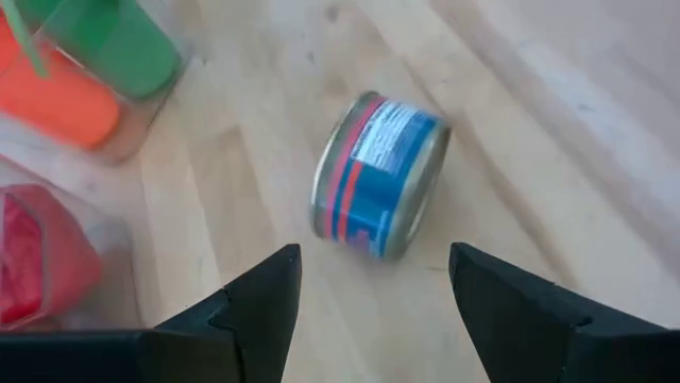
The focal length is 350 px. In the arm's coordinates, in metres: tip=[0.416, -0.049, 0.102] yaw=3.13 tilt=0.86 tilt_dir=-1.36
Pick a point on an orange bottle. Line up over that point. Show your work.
Orange bottle: at (65, 102)
Where the gripper would land: (406, 308)
Offset right in the image ≈ -0.251 m
Offset up in the image ≈ 0.160 m
Image right, in the arm's axes = (cos(yaw), sin(yaw)) = (cos(3.13), sin(3.13)) = (-1.000, 0.012)
Image up, in the arm's axes = (-sin(yaw), cos(yaw)) = (-0.012, -1.000)
Move = offset right × image right + offset up × image up = -0.251 × (-1.000, 0.012) + 0.160 × (-0.012, -1.000) = (0.249, -0.163) m
Goal = tip + move = (0.416, -0.049) + (0.249, -0.163) = (0.665, -0.212) m
Length of the move = √(0.249² + (-0.163)²) = 0.298 m
Lined up before moving (within 0.02 m)? 0.298 ≥ 0.02, so no
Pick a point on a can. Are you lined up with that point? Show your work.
Can: at (380, 161)
Where the gripper would land: (406, 308)
Offset right in the image ≈ 0.000 m
Offset up in the image ≈ 0.053 m
Image right, in the arm's axes = (cos(yaw), sin(yaw)) = (cos(3.13), sin(3.13)) = (-1.000, 0.012)
Image up, in the arm's axes = (-sin(yaw), cos(yaw)) = (-0.012, -1.000)
Move = offset right × image right + offset up × image up = 0.000 × (-1.000, 0.012) + 0.053 × (-0.012, -1.000) = (-0.001, -0.053) m
Goal = tip + move = (0.416, -0.049) + (-0.001, -0.053) = (0.415, -0.102) m
Length of the move = √((-0.001)² + (-0.053)²) = 0.053 m
Lined up (within 0.02 m)? 0.053 ≥ 0.02, so no
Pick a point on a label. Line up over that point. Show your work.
Label: at (390, 131)
Where the gripper would land: (406, 308)
Offset right in the image ≈ 0.006 m (as if seen from straight overhead; perspective puts the point's pixel left of the landing spot)
Offset up in the image ≈ 0.067 m
Image right, in the arm's axes = (cos(yaw), sin(yaw)) = (cos(3.13), sin(3.13)) = (-1.000, 0.012)
Image up, in the arm's axes = (-sin(yaw), cos(yaw)) = (-0.012, -1.000)
Move = offset right × image right + offset up × image up = 0.006 × (-1.000, 0.012) + 0.067 × (-0.012, -1.000) = (-0.007, -0.067) m
Goal = tip + move = (0.416, -0.049) + (-0.007, -0.067) = (0.409, -0.116) m
Length of the move = √((-0.007)² + (-0.067)²) = 0.067 m
Lined up before moving (within 0.02 m)? 0.067 ≥ 0.02, so no
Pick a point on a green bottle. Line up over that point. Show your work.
Green bottle: at (104, 31)
Where the gripper would land: (406, 308)
Offset right in the image ≈ -0.199 m
Offset up in the image ≈ 0.196 m
Image right, in the arm's axes = (cos(yaw), sin(yaw)) = (cos(3.13), sin(3.13)) = (-1.000, 0.012)
Image up, in the arm's axes = (-sin(yaw), cos(yaw)) = (-0.012, -1.000)
Move = offset right × image right + offset up × image up = -0.199 × (-1.000, 0.012) + 0.196 × (-0.012, -1.000) = (0.197, -0.198) m
Goal = tip + move = (0.416, -0.049) + (0.197, -0.198) = (0.613, -0.247) m
Length of the move = √(0.197² + (-0.198)²) = 0.279 m
Lined up before moving (within 0.02 m)? 0.279 ≥ 0.02, so no
